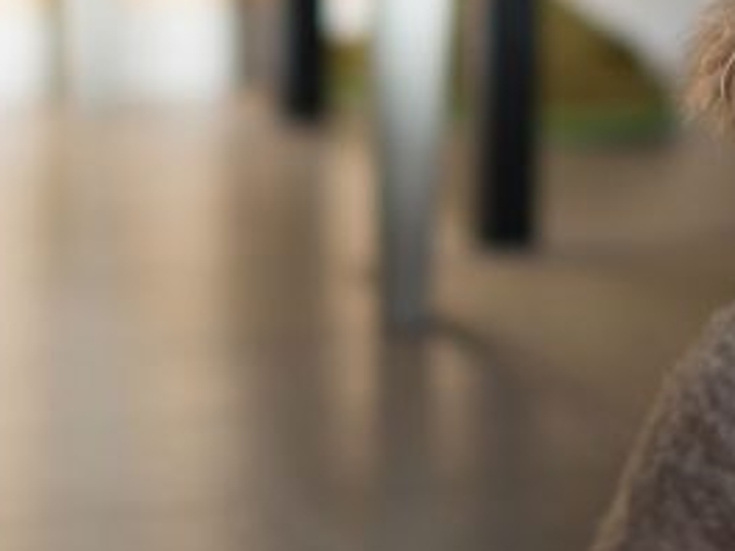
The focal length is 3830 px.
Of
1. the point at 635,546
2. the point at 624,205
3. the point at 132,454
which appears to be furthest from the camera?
the point at 624,205

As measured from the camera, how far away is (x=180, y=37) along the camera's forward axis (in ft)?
11.6

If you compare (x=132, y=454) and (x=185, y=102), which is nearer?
(x=132, y=454)

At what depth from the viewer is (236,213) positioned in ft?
10.2

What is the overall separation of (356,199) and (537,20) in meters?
0.27

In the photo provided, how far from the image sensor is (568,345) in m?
2.70

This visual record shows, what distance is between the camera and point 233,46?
3.57m

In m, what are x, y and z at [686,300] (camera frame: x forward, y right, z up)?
(2.83, 0.24, -0.02)

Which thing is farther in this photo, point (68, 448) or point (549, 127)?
point (549, 127)

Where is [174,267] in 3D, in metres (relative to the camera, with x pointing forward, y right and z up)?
(2.93, -0.15, 0.01)

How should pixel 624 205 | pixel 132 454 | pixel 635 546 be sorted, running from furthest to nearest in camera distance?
pixel 624 205, pixel 132 454, pixel 635 546

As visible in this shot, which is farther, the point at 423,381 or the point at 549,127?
the point at 549,127

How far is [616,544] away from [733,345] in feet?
0.40

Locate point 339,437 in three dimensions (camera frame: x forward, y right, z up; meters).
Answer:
(2.49, -0.02, -0.11)

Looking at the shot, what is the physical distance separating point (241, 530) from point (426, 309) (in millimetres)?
484

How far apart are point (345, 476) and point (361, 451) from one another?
6 cm

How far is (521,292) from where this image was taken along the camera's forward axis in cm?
285

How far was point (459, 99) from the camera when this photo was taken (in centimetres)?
340

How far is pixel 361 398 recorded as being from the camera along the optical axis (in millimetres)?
2583

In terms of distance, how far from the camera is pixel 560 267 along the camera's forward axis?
9.61ft

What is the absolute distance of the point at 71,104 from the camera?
11.5 feet

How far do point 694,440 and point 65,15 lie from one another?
178 centimetres

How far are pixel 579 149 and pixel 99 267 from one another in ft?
1.89
